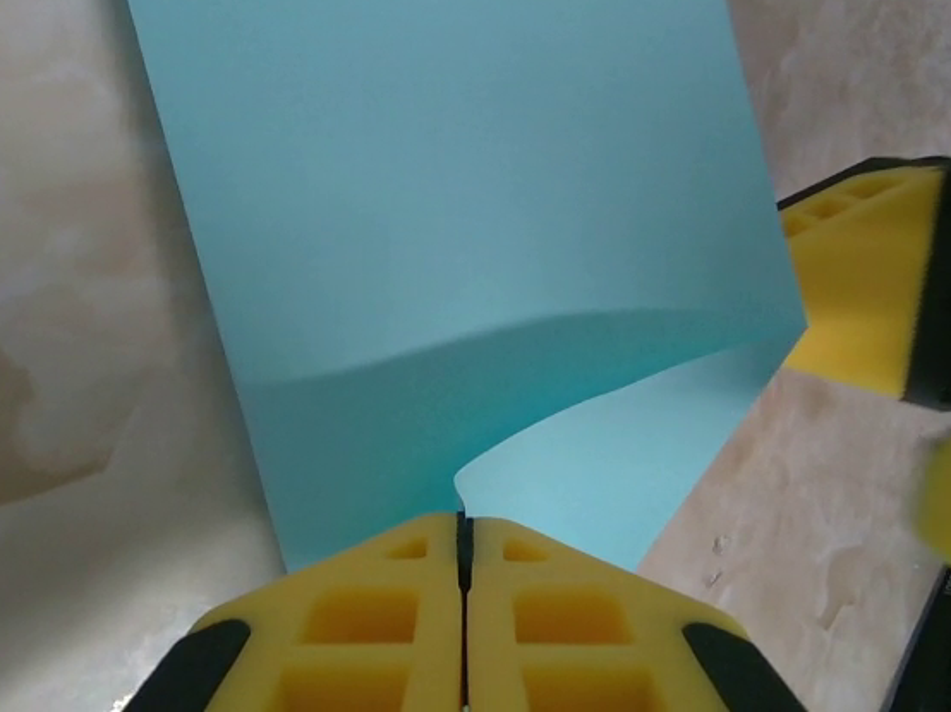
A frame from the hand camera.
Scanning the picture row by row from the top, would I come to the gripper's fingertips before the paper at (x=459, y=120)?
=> no
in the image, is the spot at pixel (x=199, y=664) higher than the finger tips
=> no
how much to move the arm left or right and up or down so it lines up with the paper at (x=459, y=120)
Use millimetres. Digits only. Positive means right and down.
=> (-1, -49)
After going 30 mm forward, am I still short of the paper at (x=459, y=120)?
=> yes
